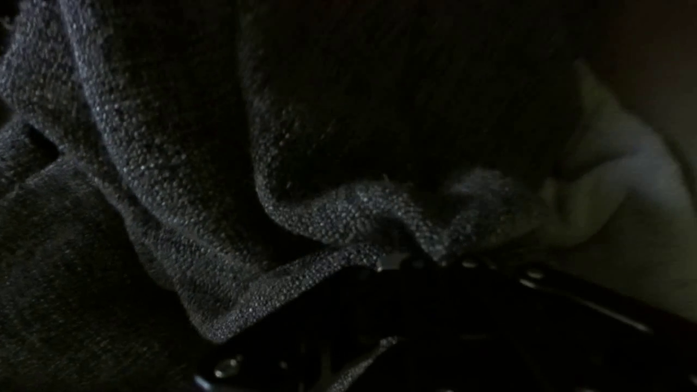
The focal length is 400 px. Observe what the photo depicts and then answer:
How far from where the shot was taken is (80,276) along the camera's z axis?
0.255 m

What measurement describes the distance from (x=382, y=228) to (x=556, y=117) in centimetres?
24.4

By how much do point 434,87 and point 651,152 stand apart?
0.565 ft

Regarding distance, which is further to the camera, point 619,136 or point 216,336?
point 619,136

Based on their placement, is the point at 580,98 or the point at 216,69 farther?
the point at 580,98

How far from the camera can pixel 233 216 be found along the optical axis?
20.9cm

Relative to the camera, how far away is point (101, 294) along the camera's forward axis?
0.841 ft

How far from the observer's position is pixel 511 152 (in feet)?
1.036

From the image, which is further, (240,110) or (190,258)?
(190,258)

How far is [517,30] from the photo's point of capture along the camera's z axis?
0.289 m

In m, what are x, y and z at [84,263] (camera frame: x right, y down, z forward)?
(-0.172, 0.042, 0.259)

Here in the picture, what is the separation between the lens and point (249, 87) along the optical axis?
190mm

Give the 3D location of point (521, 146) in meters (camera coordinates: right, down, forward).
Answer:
(0.135, -0.041, 0.317)

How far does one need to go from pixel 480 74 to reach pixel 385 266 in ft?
0.678

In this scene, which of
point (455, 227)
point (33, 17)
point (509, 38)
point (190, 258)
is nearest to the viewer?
point (455, 227)

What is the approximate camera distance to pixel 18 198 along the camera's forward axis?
253 mm

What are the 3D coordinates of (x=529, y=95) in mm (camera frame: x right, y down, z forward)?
(137, -80, 307)

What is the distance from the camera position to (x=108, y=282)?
261 mm

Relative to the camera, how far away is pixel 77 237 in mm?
263

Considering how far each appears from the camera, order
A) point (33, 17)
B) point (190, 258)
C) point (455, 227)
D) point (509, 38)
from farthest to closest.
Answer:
point (509, 38) > point (190, 258) > point (33, 17) > point (455, 227)

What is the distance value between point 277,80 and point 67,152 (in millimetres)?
114

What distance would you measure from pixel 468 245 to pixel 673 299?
25.2 cm

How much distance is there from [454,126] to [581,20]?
0.139 meters
